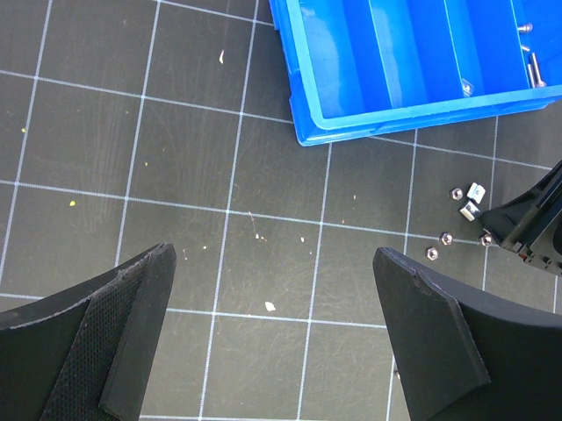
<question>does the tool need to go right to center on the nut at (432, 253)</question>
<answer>Yes</answer>
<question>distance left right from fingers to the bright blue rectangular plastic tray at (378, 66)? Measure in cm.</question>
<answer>Right 10.4 cm</answer>
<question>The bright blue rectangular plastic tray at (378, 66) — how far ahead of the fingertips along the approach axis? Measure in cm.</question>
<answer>25.6 cm</answer>
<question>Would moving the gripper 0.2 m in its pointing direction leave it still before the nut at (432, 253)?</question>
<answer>No</answer>
